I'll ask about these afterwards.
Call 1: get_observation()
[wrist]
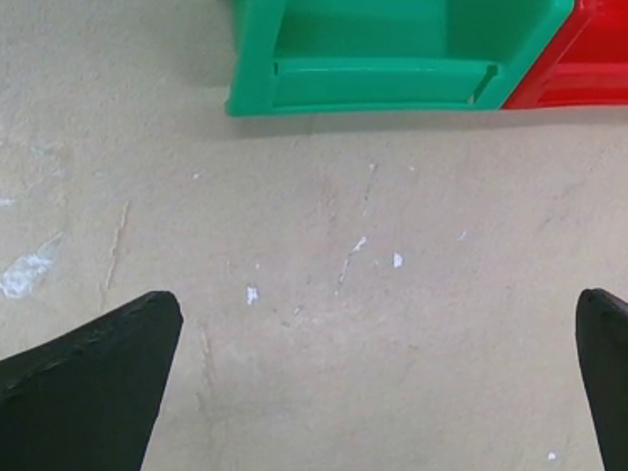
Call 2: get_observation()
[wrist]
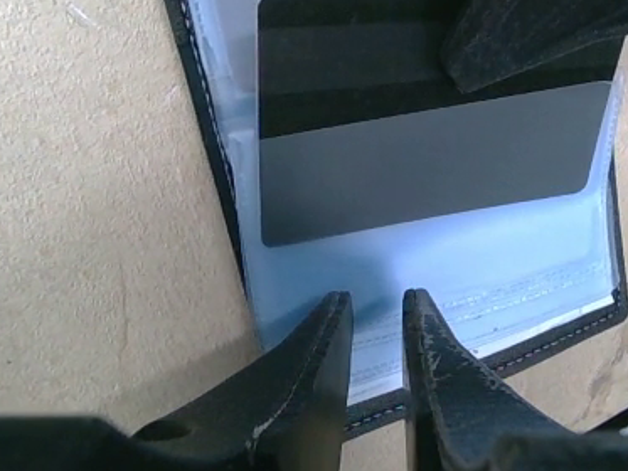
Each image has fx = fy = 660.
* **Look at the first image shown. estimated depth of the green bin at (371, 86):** 0.253 metres.
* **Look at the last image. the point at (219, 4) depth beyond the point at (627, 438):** 0.093 metres.
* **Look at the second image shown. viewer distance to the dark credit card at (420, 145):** 0.139 metres.
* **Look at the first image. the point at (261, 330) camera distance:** 0.300 metres.
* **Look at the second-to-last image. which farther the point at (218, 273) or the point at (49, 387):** The point at (218, 273).
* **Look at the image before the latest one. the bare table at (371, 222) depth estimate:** 0.308 metres.
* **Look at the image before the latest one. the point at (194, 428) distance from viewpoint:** 0.299 metres.
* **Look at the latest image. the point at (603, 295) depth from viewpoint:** 0.178 metres.
